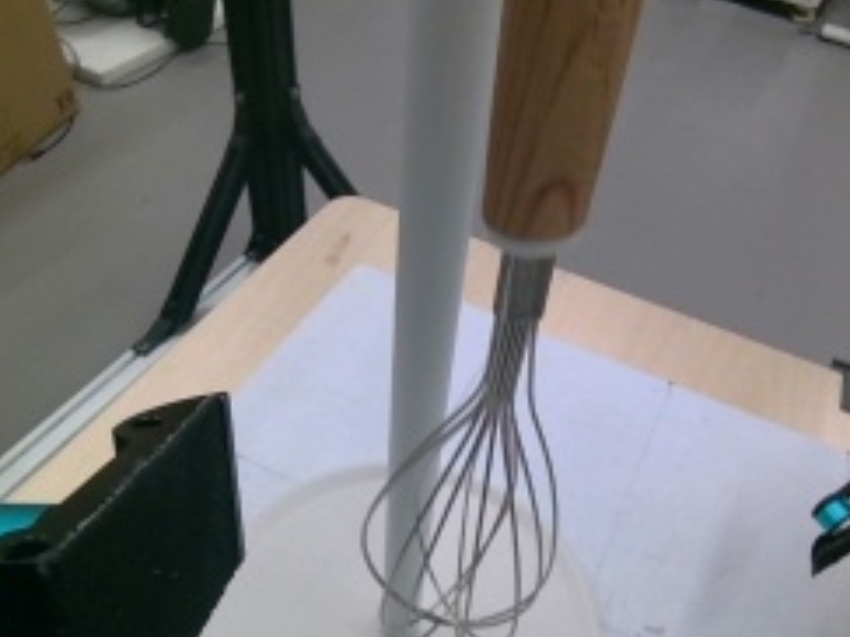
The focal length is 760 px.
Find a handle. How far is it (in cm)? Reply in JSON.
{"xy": [571, 19], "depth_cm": 10.8}
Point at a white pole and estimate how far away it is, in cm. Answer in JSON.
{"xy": [442, 232], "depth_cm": 18.9}
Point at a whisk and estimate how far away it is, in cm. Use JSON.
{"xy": [550, 110], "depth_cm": 11.8}
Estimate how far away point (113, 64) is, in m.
1.85
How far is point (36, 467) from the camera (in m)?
1.14
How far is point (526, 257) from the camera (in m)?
0.14
